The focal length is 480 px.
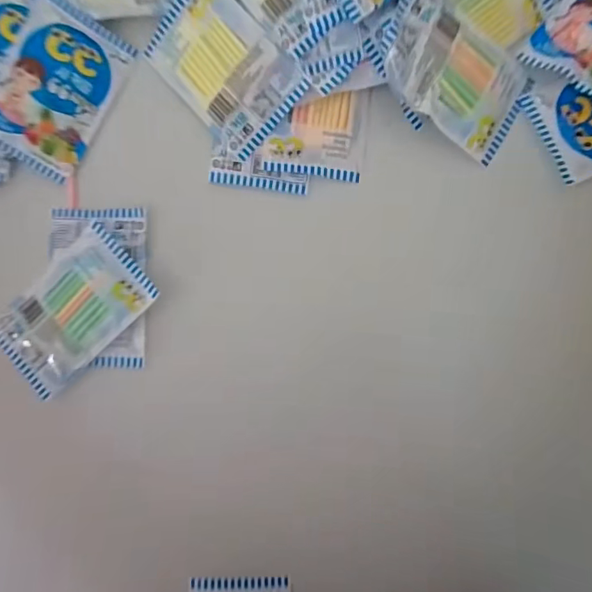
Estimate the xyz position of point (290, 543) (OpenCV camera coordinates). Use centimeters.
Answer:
(-0.4, 17.0, 32.1)

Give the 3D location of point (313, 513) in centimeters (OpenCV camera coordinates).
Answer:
(1.2, 15.3, 32.8)

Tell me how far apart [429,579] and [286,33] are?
352mm

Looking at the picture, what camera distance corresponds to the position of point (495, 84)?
307mm

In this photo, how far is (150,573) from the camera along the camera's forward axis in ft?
1.333

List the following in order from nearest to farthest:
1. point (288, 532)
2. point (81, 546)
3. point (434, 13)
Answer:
point (434, 13), point (288, 532), point (81, 546)

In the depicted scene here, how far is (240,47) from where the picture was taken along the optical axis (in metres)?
0.303

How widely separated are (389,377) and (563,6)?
26.5 cm

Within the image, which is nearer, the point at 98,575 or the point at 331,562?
the point at 331,562

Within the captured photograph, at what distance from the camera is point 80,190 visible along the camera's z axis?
32.1 centimetres

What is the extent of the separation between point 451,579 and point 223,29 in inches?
14.74

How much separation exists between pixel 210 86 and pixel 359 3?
0.100m

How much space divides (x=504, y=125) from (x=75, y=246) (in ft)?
0.937

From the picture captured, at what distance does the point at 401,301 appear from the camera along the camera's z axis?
13.40 inches

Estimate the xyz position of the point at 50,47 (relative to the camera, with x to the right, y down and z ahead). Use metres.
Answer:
(-0.156, -0.156, 0.308)

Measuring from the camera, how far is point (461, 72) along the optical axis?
29.9 centimetres

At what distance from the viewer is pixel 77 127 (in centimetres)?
31.7

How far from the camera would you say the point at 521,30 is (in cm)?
31.5

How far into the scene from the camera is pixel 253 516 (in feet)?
1.062

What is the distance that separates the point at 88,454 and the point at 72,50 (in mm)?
309

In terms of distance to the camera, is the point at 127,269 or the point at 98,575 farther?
the point at 98,575

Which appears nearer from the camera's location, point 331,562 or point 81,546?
point 331,562

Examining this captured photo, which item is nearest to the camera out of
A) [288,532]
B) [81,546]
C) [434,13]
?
[434,13]
